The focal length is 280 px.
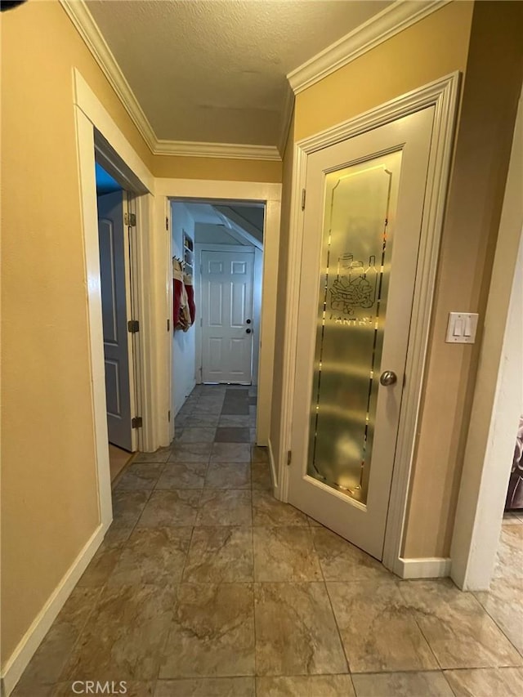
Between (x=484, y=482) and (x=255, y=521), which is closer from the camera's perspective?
(x=484, y=482)

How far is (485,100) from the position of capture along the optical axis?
3.33 ft

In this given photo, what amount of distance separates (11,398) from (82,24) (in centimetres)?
147

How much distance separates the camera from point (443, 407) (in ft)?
3.96

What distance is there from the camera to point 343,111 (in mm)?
1312

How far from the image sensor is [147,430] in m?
2.32

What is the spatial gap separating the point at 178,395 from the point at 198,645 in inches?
97.5

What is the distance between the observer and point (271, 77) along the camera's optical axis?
146cm

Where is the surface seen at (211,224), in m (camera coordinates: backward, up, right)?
(-4.19, 1.83, -0.74)

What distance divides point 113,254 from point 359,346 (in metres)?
1.86

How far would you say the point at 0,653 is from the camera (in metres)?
0.86

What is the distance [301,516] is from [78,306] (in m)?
1.61

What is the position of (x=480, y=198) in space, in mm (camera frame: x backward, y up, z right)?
(-1076, 565, 829)

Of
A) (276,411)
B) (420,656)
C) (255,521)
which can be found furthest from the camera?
(276,411)

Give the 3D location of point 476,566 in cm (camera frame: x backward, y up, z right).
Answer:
(-124, -95, 94)

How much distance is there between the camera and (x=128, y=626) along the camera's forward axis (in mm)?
1071

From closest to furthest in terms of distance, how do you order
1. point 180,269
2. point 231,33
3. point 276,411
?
point 231,33
point 276,411
point 180,269

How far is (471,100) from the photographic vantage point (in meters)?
1.01

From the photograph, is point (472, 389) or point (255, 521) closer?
point (472, 389)

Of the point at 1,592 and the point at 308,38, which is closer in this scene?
the point at 1,592

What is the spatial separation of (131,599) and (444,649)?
3.97ft

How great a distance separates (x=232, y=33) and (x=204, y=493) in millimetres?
2401

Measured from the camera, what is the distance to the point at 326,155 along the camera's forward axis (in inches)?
55.0
